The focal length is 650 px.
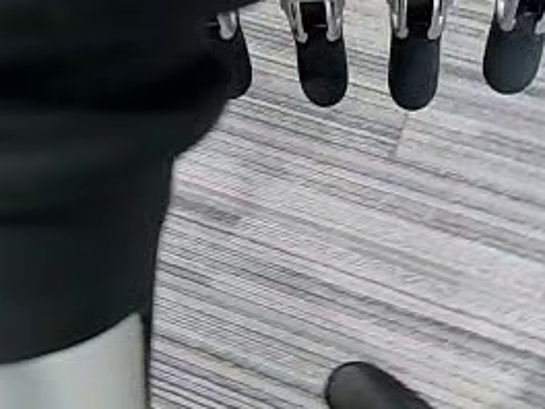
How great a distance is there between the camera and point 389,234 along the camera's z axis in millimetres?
601

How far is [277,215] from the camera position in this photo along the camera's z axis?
0.637m

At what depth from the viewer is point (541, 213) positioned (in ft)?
1.862

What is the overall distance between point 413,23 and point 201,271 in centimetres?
49.5

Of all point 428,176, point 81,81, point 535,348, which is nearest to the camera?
point 81,81

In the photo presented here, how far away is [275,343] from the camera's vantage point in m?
0.598

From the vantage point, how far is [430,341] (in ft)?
1.838

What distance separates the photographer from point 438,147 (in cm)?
61.3

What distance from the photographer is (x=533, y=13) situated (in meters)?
0.145

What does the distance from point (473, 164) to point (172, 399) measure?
14.13 inches

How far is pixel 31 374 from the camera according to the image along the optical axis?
0.066 meters

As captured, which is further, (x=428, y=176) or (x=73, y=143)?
(x=428, y=176)

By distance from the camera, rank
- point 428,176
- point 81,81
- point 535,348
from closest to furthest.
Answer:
point 81,81 → point 535,348 → point 428,176

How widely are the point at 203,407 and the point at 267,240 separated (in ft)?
0.546

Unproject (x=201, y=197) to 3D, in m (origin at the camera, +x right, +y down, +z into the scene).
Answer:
(-0.070, -0.007, 0.665)

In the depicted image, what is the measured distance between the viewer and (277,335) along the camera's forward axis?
60.1 cm

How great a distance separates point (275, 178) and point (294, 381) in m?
0.199

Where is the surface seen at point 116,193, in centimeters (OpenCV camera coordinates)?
(-1.4, -0.1, 6.3)

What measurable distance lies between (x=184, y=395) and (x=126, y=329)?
563mm

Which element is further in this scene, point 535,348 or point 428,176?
point 428,176

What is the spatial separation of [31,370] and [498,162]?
580mm

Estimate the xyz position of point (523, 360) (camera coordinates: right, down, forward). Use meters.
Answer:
(0.218, 0.135, 0.534)
